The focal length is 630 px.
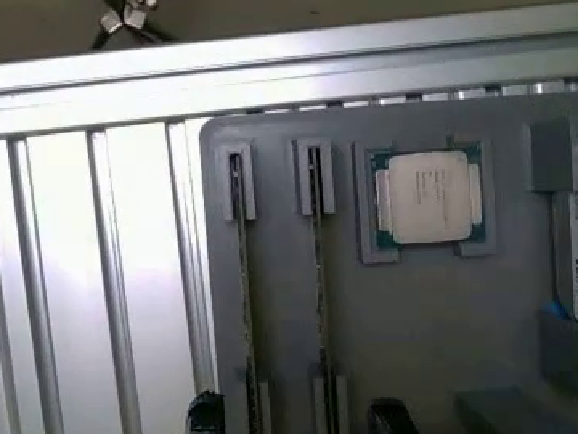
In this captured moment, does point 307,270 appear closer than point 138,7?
Yes

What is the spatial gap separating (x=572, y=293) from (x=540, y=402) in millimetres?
62

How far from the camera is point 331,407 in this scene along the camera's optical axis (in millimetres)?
293

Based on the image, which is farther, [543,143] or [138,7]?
[138,7]

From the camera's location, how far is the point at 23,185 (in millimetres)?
307

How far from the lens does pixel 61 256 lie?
0.309 meters

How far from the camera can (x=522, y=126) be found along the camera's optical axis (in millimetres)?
317

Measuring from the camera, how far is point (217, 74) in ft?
1.026

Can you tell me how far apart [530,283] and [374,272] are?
7.8 centimetres

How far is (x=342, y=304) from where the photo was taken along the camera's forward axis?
310mm

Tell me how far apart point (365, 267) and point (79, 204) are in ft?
0.475

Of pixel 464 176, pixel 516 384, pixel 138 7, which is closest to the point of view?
pixel 464 176

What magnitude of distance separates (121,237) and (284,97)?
4.22 inches

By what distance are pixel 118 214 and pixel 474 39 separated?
0.650 feet

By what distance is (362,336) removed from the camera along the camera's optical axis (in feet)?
1.023

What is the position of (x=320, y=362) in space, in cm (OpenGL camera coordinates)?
(1.5, -7.0, -30.6)

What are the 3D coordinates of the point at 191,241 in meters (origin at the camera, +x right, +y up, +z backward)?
(-0.049, -0.012, -0.315)

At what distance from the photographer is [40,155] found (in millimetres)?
306

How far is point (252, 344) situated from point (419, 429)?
9.6 centimetres

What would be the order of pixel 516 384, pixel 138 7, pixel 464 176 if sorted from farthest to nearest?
pixel 138 7, pixel 516 384, pixel 464 176

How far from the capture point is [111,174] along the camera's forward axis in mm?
310

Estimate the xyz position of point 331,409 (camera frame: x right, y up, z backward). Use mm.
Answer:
(19, -88, -292)

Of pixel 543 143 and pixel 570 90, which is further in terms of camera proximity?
pixel 570 90
